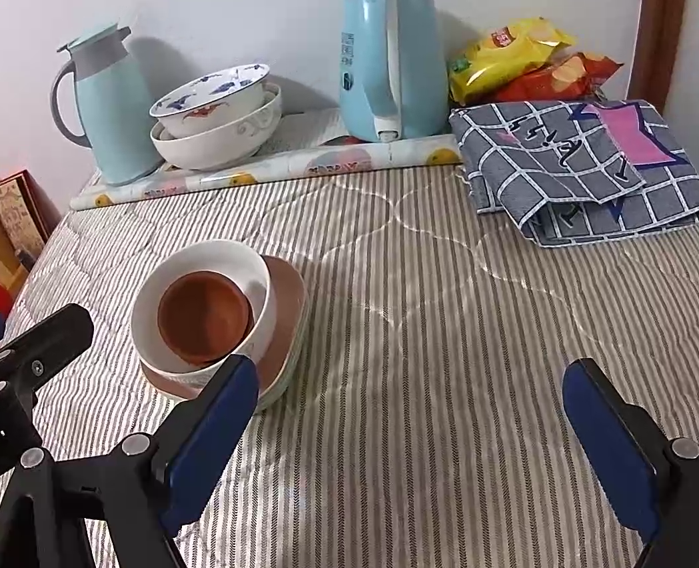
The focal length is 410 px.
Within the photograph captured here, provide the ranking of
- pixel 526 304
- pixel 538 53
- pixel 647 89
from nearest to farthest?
pixel 526 304, pixel 538 53, pixel 647 89

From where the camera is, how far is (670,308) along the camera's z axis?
0.287m

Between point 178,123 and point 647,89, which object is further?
point 647,89

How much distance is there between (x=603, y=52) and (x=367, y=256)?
0.533 metres

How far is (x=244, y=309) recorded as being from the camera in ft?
0.989

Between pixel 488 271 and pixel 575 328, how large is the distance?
96mm

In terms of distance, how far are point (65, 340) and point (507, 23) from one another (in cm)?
64.4

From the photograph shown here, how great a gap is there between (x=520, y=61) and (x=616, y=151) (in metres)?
0.177

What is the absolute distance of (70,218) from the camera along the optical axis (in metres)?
0.561

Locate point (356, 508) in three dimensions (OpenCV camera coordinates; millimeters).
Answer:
(0, 154, 252)

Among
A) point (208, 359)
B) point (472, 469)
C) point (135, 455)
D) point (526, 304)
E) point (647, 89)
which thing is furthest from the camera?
point (647, 89)

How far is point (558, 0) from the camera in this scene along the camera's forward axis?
44.7 centimetres

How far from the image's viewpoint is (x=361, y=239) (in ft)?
1.351

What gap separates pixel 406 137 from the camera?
476 millimetres

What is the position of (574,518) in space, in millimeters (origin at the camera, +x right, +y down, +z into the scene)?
(142, 163, 213)

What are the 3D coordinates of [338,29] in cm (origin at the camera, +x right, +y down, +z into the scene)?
(-2.9, -37.2, 52.3)

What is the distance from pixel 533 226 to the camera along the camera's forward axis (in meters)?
0.354

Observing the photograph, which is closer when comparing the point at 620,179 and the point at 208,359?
the point at 208,359

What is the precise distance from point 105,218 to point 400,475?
53.4 cm

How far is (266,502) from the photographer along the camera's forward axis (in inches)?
10.43

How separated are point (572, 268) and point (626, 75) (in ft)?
1.544

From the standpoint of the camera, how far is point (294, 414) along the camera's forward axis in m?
0.307
